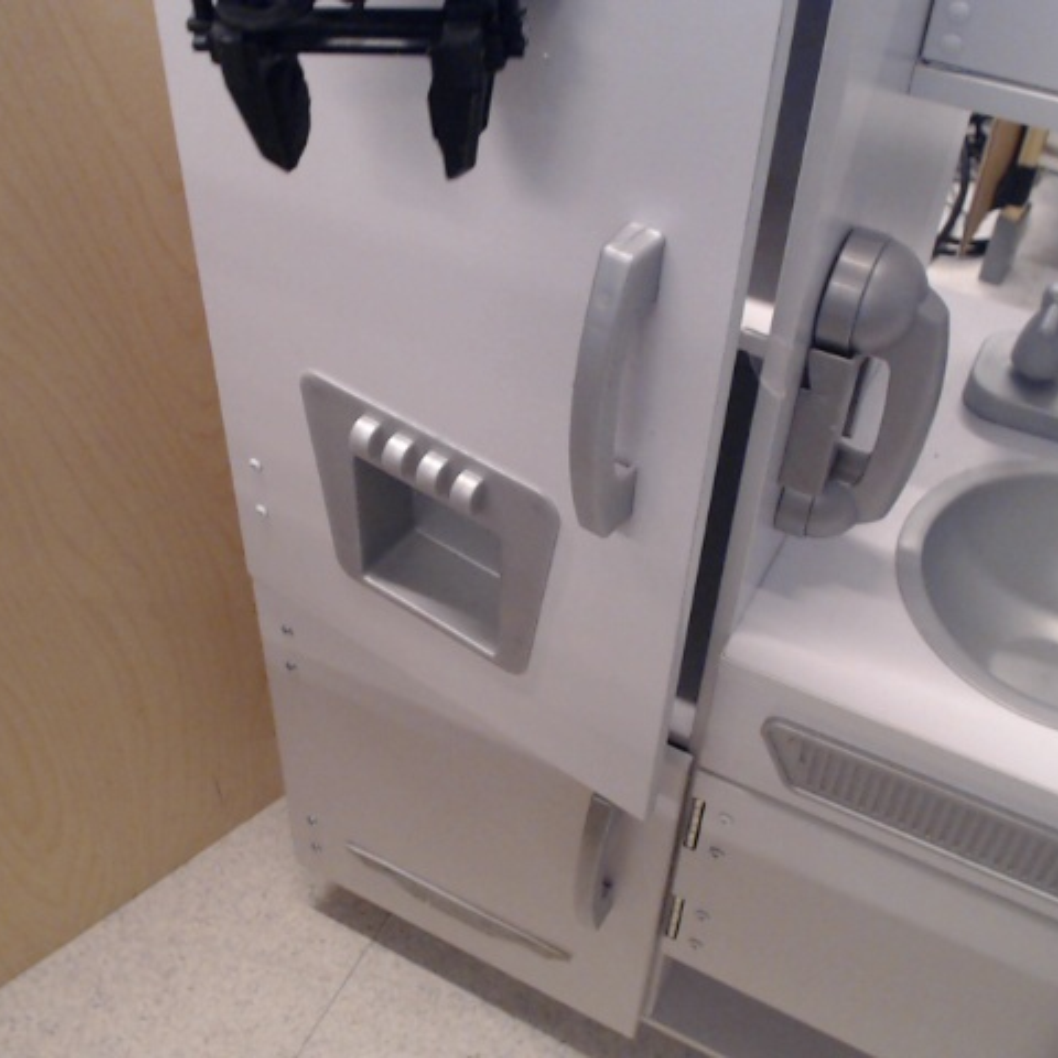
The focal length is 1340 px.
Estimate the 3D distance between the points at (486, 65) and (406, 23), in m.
0.03
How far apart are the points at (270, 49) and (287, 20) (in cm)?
1.0
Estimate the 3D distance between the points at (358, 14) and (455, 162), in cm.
5.1
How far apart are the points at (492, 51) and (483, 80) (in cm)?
0.8
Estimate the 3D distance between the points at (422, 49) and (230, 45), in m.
0.06
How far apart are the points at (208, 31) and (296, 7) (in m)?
0.03
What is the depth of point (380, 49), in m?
0.39
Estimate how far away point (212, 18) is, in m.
0.40
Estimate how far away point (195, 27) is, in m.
0.40
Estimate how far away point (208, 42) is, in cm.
40.2
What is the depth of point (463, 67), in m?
0.38
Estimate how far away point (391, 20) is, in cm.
38.7
